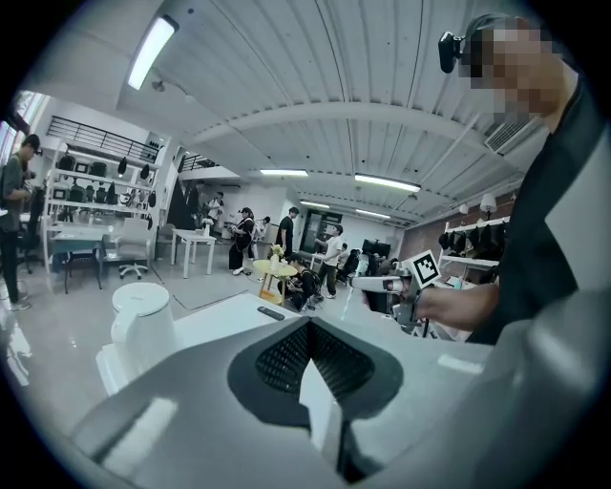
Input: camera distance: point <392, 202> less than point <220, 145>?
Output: No
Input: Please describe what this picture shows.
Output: The picture is a fisheye view over a gripper at a white table with a white jug on it, in a bright workshop-like room where a person in a dark top stands close by on the right and several other people are in the background.
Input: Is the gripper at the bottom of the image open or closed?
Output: The gripper appears to be closed, with its fingertips meeting.
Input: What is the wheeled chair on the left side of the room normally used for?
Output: Sitting at a desk
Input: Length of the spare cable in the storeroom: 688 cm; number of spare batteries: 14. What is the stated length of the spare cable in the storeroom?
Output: The stated length of the spare cable is 688 cm.
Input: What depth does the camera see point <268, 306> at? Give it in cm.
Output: 76 cm, roughly.
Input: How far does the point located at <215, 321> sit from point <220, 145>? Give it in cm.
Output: About 391 cm, straight-line.
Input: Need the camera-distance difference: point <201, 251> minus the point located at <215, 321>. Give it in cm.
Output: 308 cm more distance.
